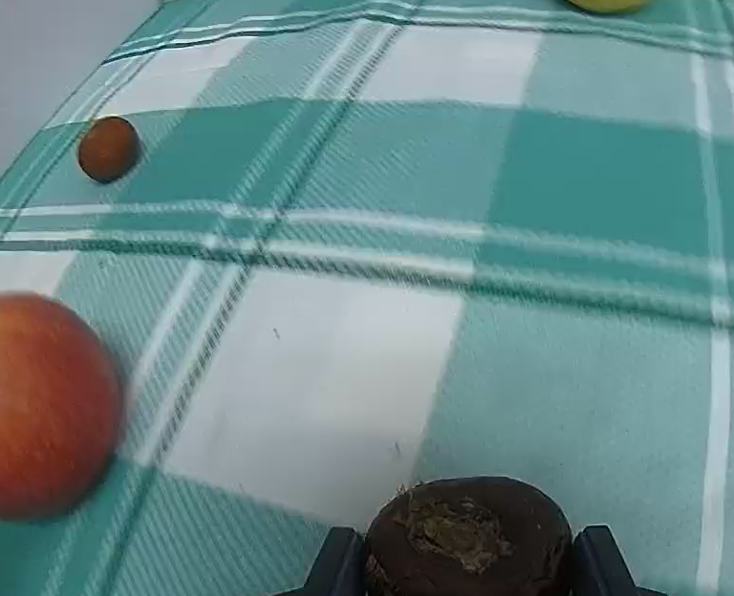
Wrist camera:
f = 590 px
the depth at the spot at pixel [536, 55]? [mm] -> approximately 253 mm
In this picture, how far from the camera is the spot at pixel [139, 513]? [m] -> approximately 0.153 m
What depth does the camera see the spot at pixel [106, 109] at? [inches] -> approximately 12.7 in
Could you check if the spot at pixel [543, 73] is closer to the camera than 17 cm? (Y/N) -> N
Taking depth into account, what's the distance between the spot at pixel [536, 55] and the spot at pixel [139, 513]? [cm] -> approximately 24.7 cm
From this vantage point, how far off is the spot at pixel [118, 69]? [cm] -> approximately 36.1 cm
